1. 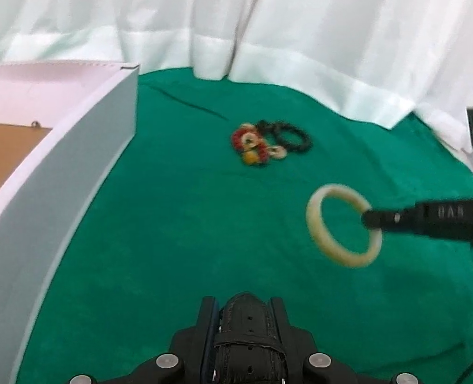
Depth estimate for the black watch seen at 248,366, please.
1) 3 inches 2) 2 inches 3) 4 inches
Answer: 1
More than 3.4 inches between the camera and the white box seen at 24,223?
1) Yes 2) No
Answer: 1
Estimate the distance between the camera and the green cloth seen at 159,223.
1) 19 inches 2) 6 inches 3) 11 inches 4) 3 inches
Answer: 3
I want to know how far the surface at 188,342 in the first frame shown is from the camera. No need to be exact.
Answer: 3 inches
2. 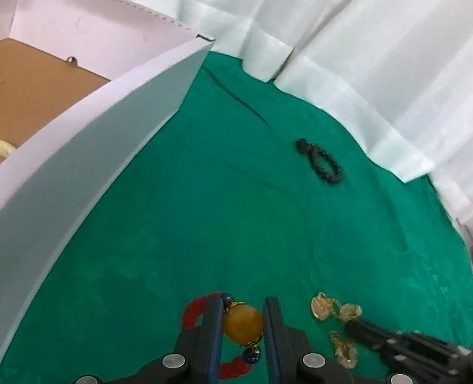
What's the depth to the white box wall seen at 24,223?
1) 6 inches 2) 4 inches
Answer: 2
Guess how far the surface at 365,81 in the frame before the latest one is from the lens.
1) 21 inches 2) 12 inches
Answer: 1
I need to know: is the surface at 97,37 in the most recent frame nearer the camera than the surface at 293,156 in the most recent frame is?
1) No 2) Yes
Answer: 2
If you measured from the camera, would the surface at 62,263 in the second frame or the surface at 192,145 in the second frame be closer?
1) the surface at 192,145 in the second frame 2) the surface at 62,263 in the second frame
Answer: 2
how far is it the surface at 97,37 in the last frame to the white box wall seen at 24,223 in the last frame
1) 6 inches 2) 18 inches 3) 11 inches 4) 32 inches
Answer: 3
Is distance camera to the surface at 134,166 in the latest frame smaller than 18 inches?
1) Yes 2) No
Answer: 1
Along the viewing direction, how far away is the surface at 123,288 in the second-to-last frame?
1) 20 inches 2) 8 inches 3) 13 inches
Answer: 2
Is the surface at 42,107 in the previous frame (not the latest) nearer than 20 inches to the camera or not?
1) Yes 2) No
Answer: 1
